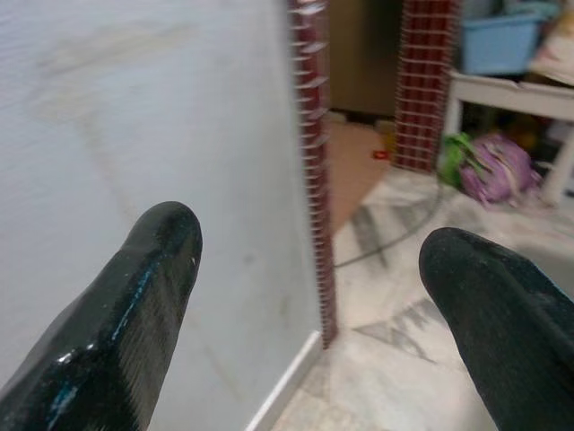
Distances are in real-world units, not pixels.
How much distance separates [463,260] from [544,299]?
22mm

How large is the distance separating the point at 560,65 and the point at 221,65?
1.10m

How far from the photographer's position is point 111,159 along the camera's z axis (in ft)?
1.18

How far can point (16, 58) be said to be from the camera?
10.92 inches

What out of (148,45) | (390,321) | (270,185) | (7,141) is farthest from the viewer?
(390,321)

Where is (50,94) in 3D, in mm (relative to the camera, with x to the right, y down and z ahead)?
(-201, -102, 302)

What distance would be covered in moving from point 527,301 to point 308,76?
1.679 ft

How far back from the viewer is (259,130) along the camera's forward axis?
0.52 m

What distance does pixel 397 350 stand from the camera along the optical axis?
91.5cm

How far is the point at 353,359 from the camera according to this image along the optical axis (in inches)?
35.93

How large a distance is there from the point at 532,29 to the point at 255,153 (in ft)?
3.42

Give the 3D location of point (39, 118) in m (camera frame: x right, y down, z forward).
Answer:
(-0.209, -0.081, 0.301)

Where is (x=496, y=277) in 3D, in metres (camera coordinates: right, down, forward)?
(0.042, 0.012, 0.073)

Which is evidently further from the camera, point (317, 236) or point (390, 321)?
point (390, 321)

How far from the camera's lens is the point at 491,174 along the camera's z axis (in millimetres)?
1246

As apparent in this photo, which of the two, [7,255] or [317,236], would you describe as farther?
[317,236]

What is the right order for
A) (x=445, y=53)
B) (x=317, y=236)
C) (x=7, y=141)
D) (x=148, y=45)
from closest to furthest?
(x=7, y=141) < (x=148, y=45) < (x=317, y=236) < (x=445, y=53)

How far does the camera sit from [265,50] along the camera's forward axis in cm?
48.9

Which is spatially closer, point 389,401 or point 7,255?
point 7,255

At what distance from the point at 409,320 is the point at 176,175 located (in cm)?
78.2

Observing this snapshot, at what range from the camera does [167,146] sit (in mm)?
409

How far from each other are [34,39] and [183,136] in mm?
165

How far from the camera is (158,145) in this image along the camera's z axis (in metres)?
0.40
